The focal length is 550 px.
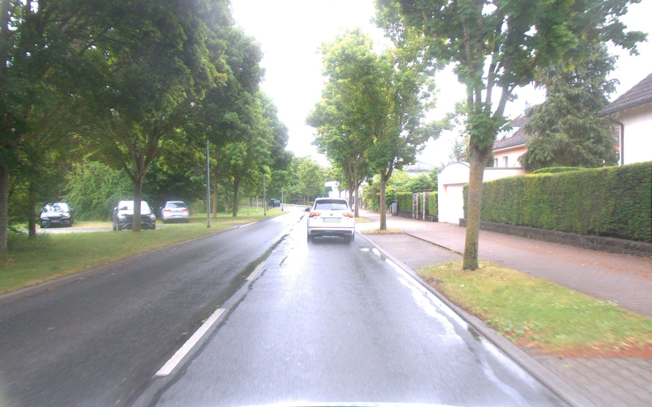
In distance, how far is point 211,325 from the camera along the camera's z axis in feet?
22.6

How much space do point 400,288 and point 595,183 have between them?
8.21 metres

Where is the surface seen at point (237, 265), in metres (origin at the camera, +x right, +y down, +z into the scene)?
(-2.23, 1.47, 13.00)

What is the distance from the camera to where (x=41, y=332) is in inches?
253

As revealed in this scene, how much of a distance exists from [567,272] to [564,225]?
7266mm

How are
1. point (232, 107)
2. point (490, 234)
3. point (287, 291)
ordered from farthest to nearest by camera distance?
point (232, 107) → point (490, 234) → point (287, 291)

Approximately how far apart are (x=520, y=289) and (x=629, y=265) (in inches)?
155

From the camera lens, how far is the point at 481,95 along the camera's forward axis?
10584mm

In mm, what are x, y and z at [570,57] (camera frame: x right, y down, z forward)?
(4707, -2677, 10781)

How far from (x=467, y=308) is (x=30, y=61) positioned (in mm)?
9704

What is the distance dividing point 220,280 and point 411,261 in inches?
213

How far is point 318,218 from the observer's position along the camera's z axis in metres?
19.9

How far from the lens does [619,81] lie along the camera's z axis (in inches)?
1161

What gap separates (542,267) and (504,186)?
11930 millimetres

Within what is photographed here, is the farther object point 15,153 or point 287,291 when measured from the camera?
point 15,153

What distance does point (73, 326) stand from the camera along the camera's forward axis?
265 inches

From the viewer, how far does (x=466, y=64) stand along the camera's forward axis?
11.3 m

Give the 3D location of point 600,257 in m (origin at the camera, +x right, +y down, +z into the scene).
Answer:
(6.17, 1.26, 12.59)

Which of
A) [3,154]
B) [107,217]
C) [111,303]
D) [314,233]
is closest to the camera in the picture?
[111,303]

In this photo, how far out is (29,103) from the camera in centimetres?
1119

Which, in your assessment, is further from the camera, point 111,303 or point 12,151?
point 12,151

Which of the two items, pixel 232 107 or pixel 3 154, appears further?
pixel 232 107

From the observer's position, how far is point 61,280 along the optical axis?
32.3 feet
